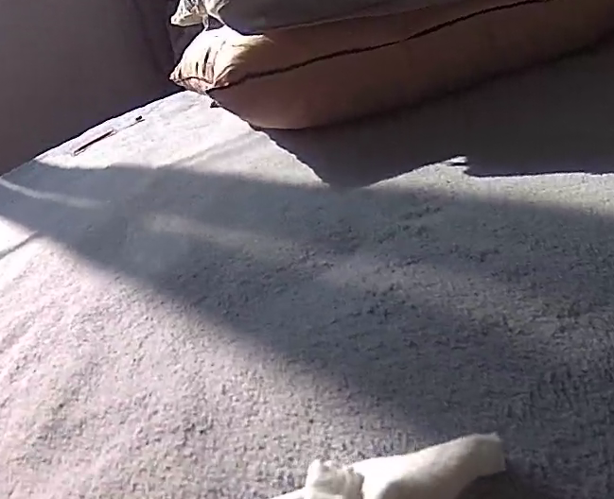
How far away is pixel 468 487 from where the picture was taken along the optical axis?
169 millimetres

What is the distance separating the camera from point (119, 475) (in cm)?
22.7

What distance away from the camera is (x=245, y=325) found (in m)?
0.300

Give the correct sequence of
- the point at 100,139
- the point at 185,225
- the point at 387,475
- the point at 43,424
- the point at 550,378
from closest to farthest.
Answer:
1. the point at 387,475
2. the point at 550,378
3. the point at 43,424
4. the point at 185,225
5. the point at 100,139

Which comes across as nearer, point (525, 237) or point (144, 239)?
point (525, 237)

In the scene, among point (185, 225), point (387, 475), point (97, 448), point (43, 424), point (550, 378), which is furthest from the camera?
point (185, 225)

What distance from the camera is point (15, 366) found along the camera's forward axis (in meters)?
0.360

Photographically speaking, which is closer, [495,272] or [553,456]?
[553,456]

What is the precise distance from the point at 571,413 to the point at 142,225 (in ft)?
1.328

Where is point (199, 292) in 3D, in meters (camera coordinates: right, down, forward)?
(-0.054, 0.021, 0.351)

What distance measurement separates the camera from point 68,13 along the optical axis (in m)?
2.196

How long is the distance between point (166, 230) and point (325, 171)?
0.381ft

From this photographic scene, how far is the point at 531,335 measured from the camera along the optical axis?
21.9cm

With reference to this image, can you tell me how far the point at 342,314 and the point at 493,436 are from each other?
0.356 feet

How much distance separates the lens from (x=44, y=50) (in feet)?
7.239

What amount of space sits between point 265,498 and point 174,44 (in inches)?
78.91

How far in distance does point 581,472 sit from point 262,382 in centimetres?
12.5

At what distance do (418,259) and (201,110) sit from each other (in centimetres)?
77.8

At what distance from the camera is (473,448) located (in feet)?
0.565

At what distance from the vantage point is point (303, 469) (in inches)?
7.83

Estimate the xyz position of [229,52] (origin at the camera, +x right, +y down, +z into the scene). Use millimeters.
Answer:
(-60, -158, 545)

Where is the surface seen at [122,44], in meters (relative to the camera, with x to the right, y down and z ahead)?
(-0.604, -0.704, 2.251)

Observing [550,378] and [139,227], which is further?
[139,227]
